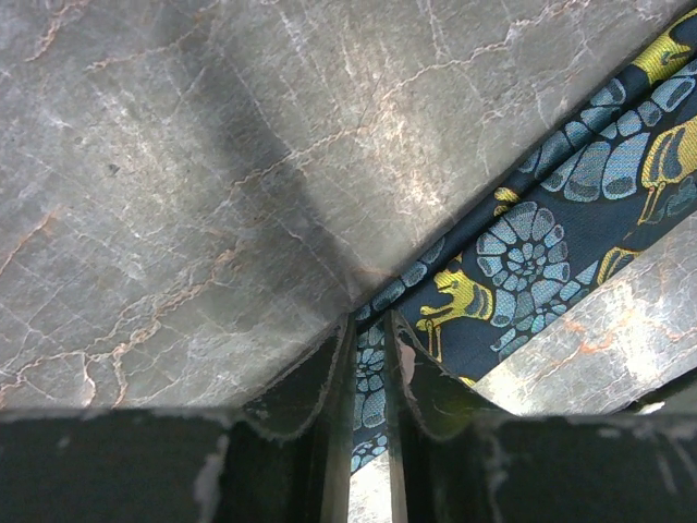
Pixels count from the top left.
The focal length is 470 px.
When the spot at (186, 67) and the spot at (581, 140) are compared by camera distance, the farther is the spot at (581, 140).
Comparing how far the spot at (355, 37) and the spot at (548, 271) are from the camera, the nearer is the spot at (355, 37).
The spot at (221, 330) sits 14.6 cm from the camera.
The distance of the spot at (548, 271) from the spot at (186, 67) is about 12.2 cm.
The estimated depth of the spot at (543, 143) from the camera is 13.9 cm.
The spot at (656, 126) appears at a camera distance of 13.6 cm.
